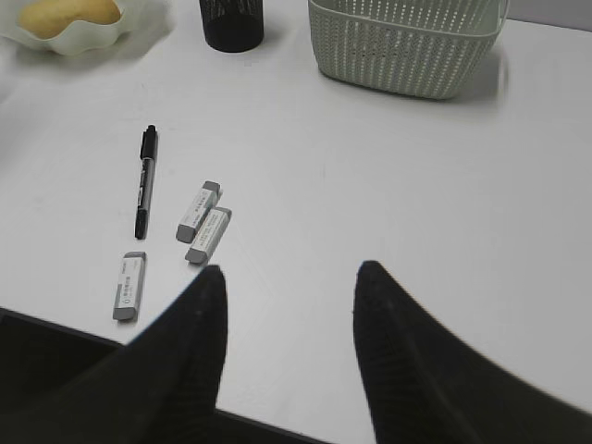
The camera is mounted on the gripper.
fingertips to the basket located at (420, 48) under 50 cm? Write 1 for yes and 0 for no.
1

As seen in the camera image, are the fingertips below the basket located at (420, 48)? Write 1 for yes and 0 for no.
1

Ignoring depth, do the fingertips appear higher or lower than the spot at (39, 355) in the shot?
higher

